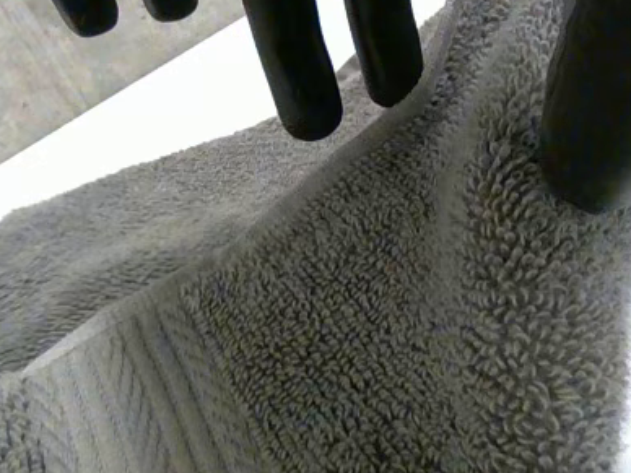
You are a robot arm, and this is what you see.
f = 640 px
The distance from the surface at (156,138) to the surface at (46,8) is 254 millimetres.
The image puts the surface at (127,109) at a depth of 634 millimetres.
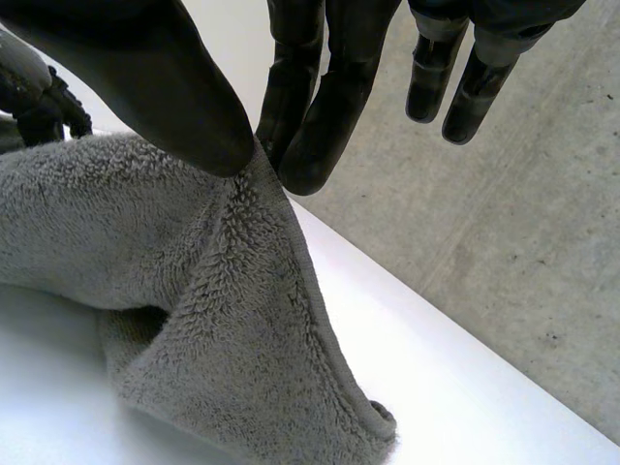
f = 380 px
The distance from the surface at (384,121) to the surface at (316,212) is 248 millimetres.
The image puts the surface at (366,364) at a depth of 408 millimetres.
